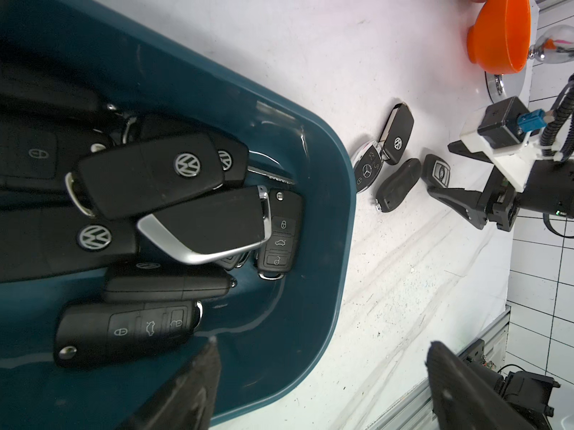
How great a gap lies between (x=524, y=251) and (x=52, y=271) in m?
0.893

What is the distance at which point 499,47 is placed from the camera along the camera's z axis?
0.321 m

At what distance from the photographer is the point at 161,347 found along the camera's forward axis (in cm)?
17.7

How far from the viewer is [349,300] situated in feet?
0.971

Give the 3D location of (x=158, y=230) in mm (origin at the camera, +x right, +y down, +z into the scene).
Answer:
(-65, 7, 134)

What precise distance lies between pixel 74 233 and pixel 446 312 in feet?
1.707

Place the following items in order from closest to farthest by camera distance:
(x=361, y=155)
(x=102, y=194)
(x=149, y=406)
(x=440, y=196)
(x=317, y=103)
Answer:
(x=149, y=406), (x=102, y=194), (x=317, y=103), (x=361, y=155), (x=440, y=196)

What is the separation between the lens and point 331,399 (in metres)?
0.302

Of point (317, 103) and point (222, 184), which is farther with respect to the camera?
point (317, 103)

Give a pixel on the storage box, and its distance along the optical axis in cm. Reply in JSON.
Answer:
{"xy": [320, 242], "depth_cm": 19.6}

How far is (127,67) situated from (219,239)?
0.296 ft

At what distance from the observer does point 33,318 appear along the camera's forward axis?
0.165 metres

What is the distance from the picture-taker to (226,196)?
0.144 meters

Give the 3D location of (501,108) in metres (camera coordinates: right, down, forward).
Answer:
(0.213, -0.100, 0.214)

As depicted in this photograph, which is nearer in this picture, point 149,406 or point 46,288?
point 149,406

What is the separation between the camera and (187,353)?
184 mm

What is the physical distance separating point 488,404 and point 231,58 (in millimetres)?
239

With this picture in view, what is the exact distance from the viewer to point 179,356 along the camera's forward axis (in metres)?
0.182
